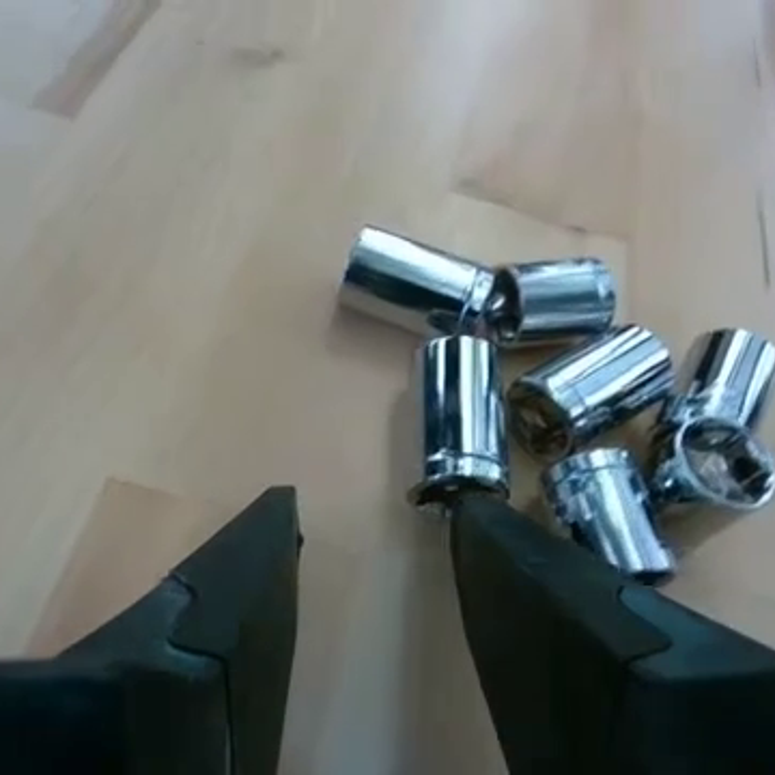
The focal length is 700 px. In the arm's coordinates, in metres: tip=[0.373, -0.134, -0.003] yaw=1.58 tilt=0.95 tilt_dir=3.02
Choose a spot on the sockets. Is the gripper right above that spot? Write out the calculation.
Sockets: pixel (569, 410)
Where the gripper would land: (366, 535)
Offset right in the picture ≈ 0.033 m
Offset up in the picture ≈ 0.019 m
Picture right, in the arm's axes = (cos(yaw), sin(yaw)) = (cos(1.58), sin(1.58)) = (-0.009, 1.000)
Picture up, in the arm's axes = (-sin(yaw), cos(yaw)) = (-1.000, -0.009)
Move = offset right * picture right + offset up * picture up = 0.033 * (-0.009, 1.000) + 0.019 * (-1.000, -0.009) = (-0.019, 0.033) m
Goal = tip + move = (0.373, -0.134) + (-0.019, 0.033) = (0.354, -0.101) m
Distance to move = sqrt((-0.019)^2 + 0.033^2) = 0.038 m
Lined up (within 0.02 m)? 0.038 >= 0.02, so no
